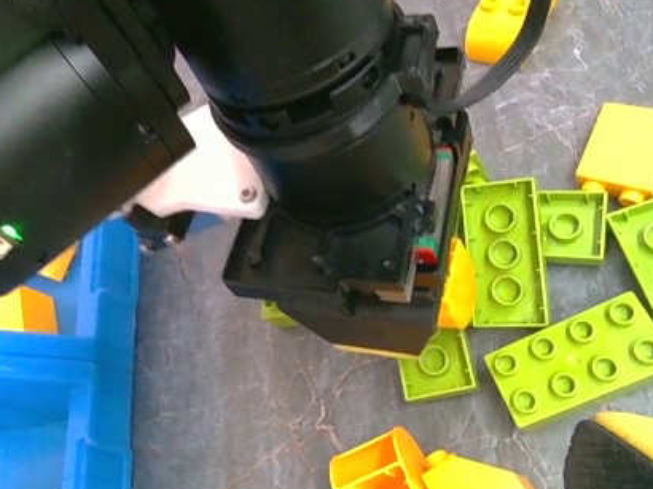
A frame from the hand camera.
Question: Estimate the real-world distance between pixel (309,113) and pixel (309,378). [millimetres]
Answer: 196 mm

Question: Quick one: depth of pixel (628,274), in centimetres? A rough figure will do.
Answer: 28 cm

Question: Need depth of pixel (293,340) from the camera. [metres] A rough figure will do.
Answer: 0.34 m

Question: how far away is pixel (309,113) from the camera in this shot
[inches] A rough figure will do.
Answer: 6 in

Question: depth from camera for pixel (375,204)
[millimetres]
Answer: 189 mm

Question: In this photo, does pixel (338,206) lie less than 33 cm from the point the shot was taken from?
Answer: Yes

